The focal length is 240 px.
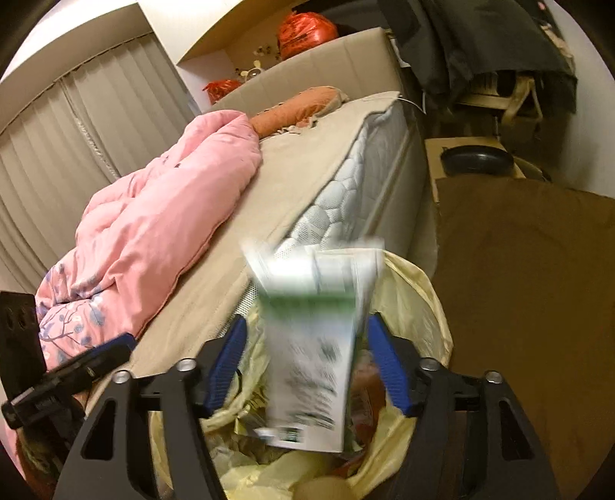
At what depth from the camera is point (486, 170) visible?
0.51m

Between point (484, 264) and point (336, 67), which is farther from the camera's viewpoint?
point (336, 67)

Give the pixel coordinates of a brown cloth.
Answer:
[531,269]

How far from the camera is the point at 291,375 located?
10.8 cm

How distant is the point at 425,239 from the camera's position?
863 millimetres

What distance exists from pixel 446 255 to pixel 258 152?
0.67 metres

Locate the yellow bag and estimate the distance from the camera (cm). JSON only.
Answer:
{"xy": [415, 292], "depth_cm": 17.5}

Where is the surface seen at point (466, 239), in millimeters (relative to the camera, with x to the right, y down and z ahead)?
(156, -19, 195)

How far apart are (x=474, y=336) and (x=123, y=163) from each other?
8.360 feet

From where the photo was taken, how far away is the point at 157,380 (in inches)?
2.65

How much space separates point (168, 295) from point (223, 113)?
85.4 centimetres

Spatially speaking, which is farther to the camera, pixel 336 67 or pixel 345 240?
pixel 336 67

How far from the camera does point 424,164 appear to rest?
102.6 cm

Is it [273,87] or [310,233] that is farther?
[273,87]

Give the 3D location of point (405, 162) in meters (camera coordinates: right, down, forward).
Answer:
(0.361, -0.352, 0.773)

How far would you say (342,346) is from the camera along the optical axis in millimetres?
105

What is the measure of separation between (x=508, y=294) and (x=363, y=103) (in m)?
0.91

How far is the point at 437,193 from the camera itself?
0.865 ft

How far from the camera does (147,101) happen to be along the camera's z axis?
1.60m
